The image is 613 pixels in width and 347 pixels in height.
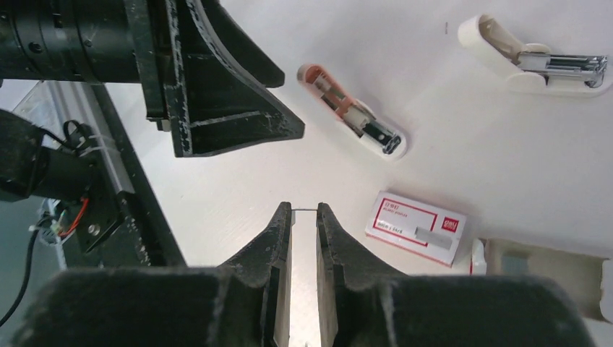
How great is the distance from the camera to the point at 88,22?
165 millimetres

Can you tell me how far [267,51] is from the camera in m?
0.369

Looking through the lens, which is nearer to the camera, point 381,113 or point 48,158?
point 381,113

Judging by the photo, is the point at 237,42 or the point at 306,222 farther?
the point at 306,222

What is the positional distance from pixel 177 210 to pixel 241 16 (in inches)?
10.34

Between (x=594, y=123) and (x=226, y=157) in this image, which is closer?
(x=594, y=123)

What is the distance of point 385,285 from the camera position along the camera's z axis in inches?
1.28

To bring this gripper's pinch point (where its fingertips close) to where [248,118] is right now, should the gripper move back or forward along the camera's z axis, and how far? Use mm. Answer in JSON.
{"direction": "forward", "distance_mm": 50}

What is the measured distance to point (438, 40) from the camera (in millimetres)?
286

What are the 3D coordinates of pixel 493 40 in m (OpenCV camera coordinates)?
(0.131, -0.095, 0.220)

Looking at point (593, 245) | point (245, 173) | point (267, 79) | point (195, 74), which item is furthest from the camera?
point (245, 173)

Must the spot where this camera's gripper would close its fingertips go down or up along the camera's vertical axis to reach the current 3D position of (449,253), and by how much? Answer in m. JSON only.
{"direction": "down", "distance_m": 0.039}

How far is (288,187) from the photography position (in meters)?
0.306

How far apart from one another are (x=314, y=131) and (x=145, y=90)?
0.166 metres

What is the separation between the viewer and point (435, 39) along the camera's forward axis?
28.7 centimetres

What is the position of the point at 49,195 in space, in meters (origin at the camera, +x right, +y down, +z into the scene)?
(-0.323, 0.027, 0.382)

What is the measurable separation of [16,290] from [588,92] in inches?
26.64

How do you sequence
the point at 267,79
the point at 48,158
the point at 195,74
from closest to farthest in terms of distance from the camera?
1. the point at 195,74
2. the point at 267,79
3. the point at 48,158

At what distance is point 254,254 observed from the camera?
8.6cm

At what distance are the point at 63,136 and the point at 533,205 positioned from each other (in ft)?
1.994

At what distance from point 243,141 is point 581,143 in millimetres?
238

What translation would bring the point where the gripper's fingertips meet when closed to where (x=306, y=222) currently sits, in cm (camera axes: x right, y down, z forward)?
(-0.1, 2.8, 13.8)

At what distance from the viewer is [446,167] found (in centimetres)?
25.2

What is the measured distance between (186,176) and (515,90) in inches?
13.33

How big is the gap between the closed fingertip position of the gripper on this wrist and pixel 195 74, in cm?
9.5

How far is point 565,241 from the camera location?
20.8 centimetres

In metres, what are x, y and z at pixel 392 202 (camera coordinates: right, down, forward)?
(0.066, 0.023, 0.247)
